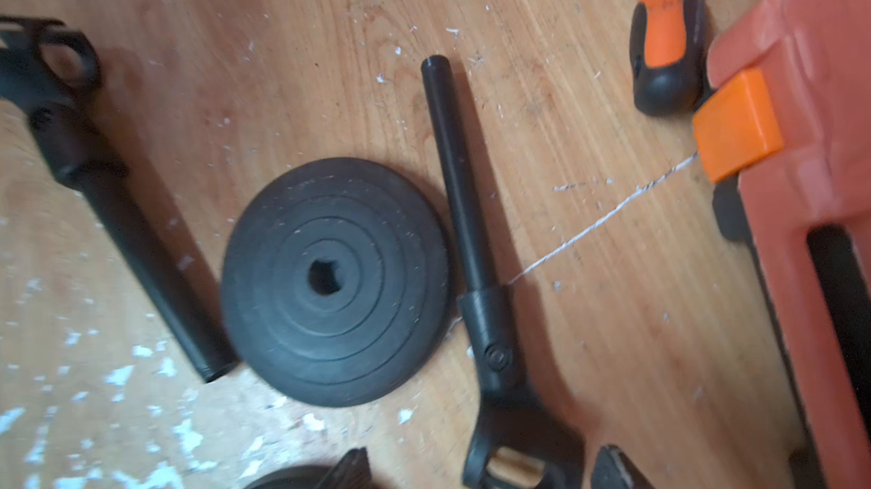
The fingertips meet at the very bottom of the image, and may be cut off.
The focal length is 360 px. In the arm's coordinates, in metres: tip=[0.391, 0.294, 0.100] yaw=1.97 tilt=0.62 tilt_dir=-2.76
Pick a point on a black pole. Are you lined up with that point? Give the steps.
Black pole: at (436, 68)
Going straight down, the gripper lands at: (484, 416)
Gap right in the picture ≈ -0.025 m
Gap up in the picture ≈ 0.154 m
Picture right, in the arm's axes = (cos(yaw), sin(yaw)) = (cos(1.97), sin(1.97)) = (-0.389, 0.921)
Picture up, in the arm's axes = (-sin(yaw), cos(yaw)) = (-0.921, -0.389)
Move = gap right × picture right + gap up × picture up = -0.025 × (-0.389, 0.921) + 0.154 × (-0.921, -0.389) = (-0.132, -0.083) m
Goal = tip + move = (0.391, 0.294) + (-0.132, -0.083) = (0.259, 0.211) m
Distance to move = √((-0.132)² + (-0.083)²) = 0.156 m
Lined up (within 0.02 m)? 0.156 ≥ 0.02, so no
